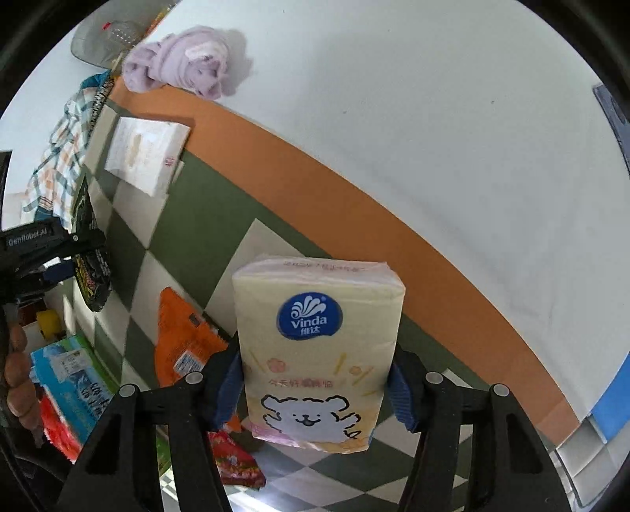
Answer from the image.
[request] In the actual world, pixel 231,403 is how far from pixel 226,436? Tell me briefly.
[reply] Approximately 12.2 cm.
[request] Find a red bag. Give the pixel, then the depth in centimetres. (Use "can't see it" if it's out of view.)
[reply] 236,461, 14.1 cm
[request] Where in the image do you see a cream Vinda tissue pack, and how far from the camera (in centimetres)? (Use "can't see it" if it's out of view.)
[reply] 319,335, 8.8 cm
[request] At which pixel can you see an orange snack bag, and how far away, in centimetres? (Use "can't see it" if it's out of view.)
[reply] 181,335, 10.7 cm
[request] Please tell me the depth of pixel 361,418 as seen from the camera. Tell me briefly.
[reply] I'd say 9.6 cm.
